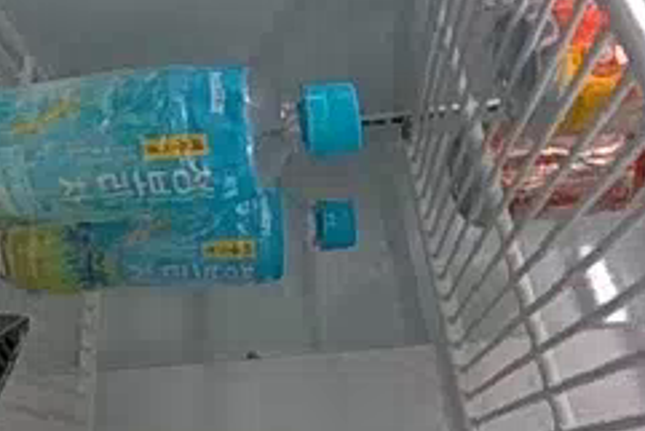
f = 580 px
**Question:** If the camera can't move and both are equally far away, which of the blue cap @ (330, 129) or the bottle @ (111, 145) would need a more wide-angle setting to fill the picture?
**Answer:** The bottle.

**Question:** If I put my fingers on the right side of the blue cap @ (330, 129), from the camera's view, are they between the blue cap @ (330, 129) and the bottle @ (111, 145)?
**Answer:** No.

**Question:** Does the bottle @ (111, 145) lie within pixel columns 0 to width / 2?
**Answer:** Yes.

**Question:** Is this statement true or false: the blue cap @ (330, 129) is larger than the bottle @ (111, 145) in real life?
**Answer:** False.

